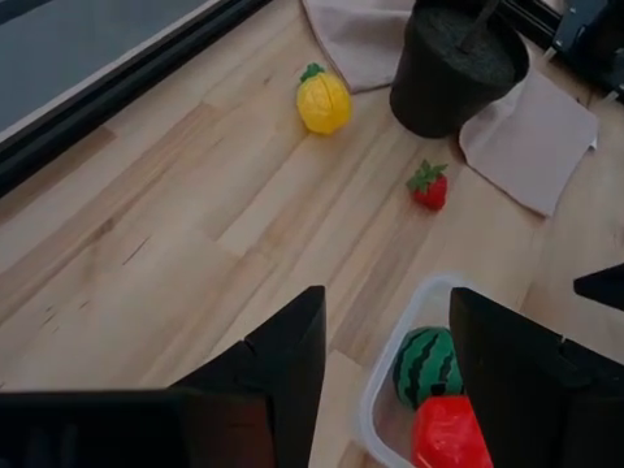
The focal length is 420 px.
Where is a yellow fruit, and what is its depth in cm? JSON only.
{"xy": [324, 99], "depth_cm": 36.9}
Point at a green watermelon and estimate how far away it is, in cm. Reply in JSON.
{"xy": [424, 372], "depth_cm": 27.1}
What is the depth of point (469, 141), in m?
0.449
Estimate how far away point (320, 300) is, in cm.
9.6
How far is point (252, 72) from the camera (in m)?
0.406
